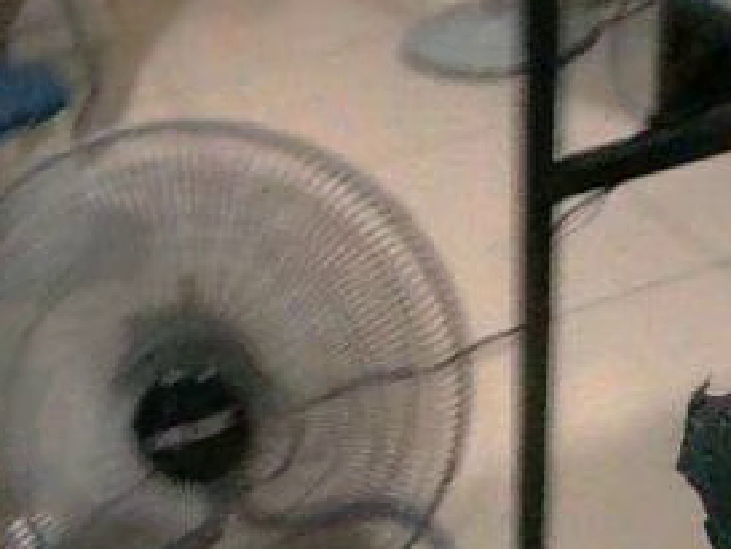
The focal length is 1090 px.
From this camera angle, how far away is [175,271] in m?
0.815

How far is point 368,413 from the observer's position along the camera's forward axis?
0.869 meters

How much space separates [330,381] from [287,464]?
74 millimetres

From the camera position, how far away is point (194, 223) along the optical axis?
0.810 m

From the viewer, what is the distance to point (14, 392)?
0.802 metres

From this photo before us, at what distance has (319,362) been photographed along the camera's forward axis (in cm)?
84.7

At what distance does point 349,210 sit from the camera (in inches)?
32.26

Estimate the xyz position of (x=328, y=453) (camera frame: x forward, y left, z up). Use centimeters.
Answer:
(87.5, 3.1, -14.6)

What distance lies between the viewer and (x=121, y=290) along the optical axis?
0.812 m

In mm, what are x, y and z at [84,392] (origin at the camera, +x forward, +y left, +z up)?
(814, 216, -91)

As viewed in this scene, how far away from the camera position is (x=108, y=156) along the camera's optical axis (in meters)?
0.792

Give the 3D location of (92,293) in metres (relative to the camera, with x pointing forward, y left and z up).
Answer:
(0.810, 0.208, -0.014)

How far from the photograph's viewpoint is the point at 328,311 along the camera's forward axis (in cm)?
83.9
